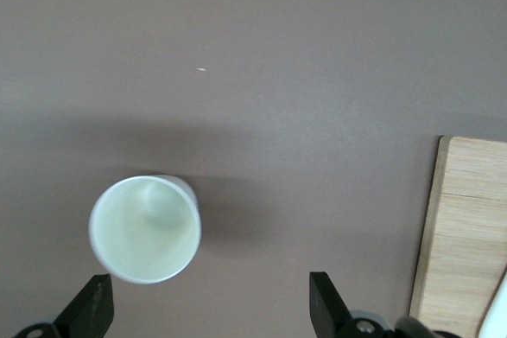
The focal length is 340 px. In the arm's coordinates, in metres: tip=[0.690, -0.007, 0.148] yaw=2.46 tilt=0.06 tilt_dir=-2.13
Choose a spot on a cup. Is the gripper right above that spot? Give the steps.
Cup: at (145, 227)
Where the gripper would land: (220, 210)
Error right in the image ≈ -0.068 m
Error up in the image ≈ -0.013 m
Image right, in the arm's axes = (cos(yaw), sin(yaw)) = (cos(2.46), sin(2.46)) = (-0.777, 0.630)
Image up, in the arm's axes = (-sin(yaw), cos(yaw)) = (-0.630, -0.777)
Move = error right · image right + error up · image up = -0.068 · (-0.777, 0.630) + (-0.013) · (-0.630, -0.777) = (0.061, -0.033) m
Goal = tip + move = (0.690, -0.007) + (0.061, -0.033) = (0.751, -0.040) m
Distance to move = √(0.061² + (-0.033)²) = 0.069 m
Lined up (within 0.02 m)? 0.069 ≥ 0.02, so no
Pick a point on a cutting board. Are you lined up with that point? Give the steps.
Cutting board: at (461, 266)
Where the gripper would land: (220, 210)
Error right in the image ≈ 0.220 m
Error up in the image ≈ -0.052 m
Image right, in the arm's axes = (cos(yaw), sin(yaw)) = (cos(2.46), sin(2.46)) = (-0.777, 0.630)
Image up, in the arm's axes = (-sin(yaw), cos(yaw)) = (-0.630, -0.777)
Move = error right · image right + error up · image up = 0.220 · (-0.777, 0.630) + (-0.052) · (-0.630, -0.777) = (-0.138, 0.179) m
Goal = tip + move = (0.690, -0.007) + (-0.138, 0.179) = (0.552, 0.172) m
Distance to move = √((-0.138)² + 0.179²) = 0.226 m
Lined up (within 0.02 m)? 0.226 ≥ 0.02, so no
